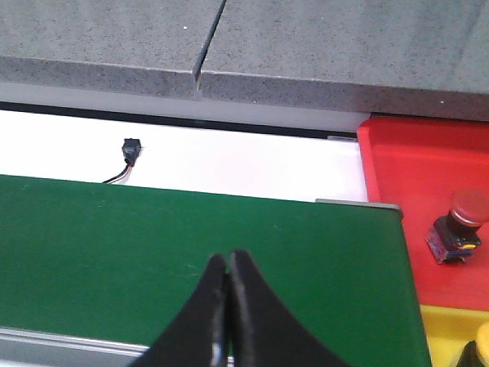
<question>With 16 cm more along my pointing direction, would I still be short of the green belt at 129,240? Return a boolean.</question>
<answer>true</answer>
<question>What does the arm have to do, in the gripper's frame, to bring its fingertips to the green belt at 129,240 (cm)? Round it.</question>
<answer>left by 9 cm, down by 11 cm, forward by 21 cm</answer>
